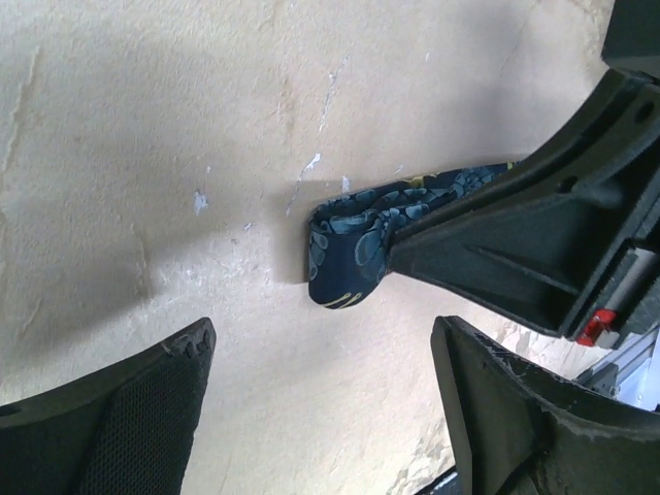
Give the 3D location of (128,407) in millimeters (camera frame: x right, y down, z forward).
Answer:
(-41, 33, 93)

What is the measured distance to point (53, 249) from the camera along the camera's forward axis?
0.14 meters

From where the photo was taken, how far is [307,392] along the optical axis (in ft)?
0.74

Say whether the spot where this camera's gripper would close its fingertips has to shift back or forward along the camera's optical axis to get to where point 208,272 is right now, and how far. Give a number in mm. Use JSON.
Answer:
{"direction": "forward", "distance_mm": 29}

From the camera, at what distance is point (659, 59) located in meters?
0.32

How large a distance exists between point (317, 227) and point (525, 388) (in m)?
0.12

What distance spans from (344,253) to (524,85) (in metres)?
0.19

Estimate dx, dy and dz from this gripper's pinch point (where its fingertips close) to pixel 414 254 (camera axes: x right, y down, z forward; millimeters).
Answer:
(36, -24, 42)

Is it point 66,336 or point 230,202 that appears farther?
point 230,202

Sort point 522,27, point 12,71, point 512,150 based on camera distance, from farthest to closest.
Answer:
1. point 512,150
2. point 522,27
3. point 12,71

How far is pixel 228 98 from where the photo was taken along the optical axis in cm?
16.5

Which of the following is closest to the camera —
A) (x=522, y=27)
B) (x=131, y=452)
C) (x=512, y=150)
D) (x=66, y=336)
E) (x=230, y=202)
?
(x=131, y=452)

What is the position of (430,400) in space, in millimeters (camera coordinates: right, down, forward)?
(71, 107, 305)

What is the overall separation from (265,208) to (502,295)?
109 mm

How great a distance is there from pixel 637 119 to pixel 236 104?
5.58 inches

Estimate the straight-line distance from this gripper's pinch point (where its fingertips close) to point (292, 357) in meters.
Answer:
0.07

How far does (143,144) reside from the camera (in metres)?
0.15

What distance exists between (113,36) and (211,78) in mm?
32

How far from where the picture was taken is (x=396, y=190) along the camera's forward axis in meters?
0.22

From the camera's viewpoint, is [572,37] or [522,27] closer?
[522,27]

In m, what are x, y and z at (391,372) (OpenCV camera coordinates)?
(0.038, 0.076, 0.267)

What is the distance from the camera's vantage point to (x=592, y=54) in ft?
1.10

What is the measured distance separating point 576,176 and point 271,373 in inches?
6.05

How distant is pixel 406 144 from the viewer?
0.23m

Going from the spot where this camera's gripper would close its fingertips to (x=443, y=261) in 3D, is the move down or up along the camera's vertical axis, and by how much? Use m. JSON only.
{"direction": "up", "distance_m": 0.020}

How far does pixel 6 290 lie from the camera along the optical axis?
0.449 feet

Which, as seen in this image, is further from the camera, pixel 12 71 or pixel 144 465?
pixel 12 71
